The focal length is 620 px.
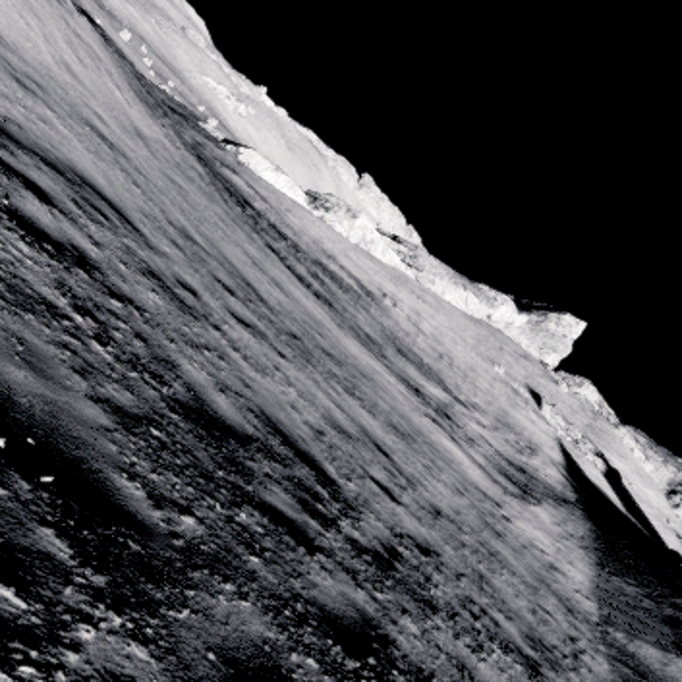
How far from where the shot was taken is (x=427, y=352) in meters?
29.0

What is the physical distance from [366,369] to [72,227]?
10.3 m

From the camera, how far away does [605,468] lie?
36949mm

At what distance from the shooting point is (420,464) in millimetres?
12354

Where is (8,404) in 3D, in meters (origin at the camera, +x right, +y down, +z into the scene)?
(-1.61, 0.31, 2.95)

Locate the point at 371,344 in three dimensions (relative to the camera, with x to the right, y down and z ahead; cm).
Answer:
(104, 18, 2092)

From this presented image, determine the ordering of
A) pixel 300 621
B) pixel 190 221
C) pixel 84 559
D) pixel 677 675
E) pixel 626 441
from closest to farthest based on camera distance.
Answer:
pixel 84 559
pixel 300 621
pixel 190 221
pixel 677 675
pixel 626 441

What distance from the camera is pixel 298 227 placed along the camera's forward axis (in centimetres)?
2790

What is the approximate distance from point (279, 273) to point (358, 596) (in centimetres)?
1149

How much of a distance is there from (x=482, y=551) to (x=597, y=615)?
6.46 m

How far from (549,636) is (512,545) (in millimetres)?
3408

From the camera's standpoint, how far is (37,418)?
10.0 ft

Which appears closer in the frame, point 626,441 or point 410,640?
point 410,640

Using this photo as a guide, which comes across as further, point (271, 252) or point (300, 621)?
point (271, 252)

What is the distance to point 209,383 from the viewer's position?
596 centimetres

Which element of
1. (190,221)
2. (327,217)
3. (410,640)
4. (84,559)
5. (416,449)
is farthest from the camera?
(327,217)

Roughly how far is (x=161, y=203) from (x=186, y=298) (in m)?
3.57

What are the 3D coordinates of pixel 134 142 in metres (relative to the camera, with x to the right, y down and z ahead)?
(-4.02, -3.83, 12.18)

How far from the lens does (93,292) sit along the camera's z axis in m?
5.27

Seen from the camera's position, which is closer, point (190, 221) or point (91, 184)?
point (91, 184)

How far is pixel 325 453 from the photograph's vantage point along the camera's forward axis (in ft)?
24.7

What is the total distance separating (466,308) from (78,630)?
4300 cm

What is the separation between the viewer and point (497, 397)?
32.7 m
